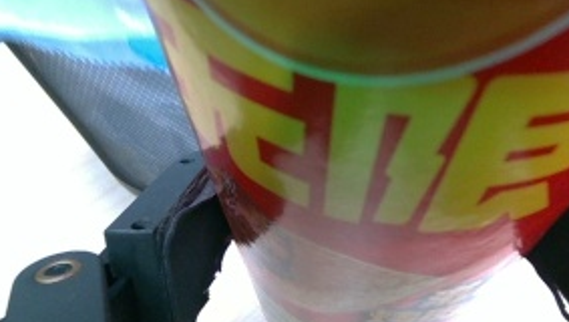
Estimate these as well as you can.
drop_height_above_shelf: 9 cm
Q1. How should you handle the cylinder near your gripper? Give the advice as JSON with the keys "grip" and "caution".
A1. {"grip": "hold it around its curved sides with even pressure", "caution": "avoid squeezing hard, since the sides could dent"}

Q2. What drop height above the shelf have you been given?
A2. The drop height above the shelf is 9 cm.

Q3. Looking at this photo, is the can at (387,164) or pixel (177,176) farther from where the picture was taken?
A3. Pixel (177,176).

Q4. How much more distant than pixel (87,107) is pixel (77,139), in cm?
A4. 11 cm.

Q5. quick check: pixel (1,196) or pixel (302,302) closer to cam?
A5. Pixel (302,302).

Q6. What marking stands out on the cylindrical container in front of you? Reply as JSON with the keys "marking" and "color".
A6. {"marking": "large blocky lettering", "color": "yellow"}

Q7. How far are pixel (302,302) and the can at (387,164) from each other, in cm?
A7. 4 cm.

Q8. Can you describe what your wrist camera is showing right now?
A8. A red cylindrical container with big yellow lettering fills much of the view, close to dark gripper parts. Behind it at the upper left is something with a dark grey woven-looking surface and a shiny blue part. The background is bright and whitish.

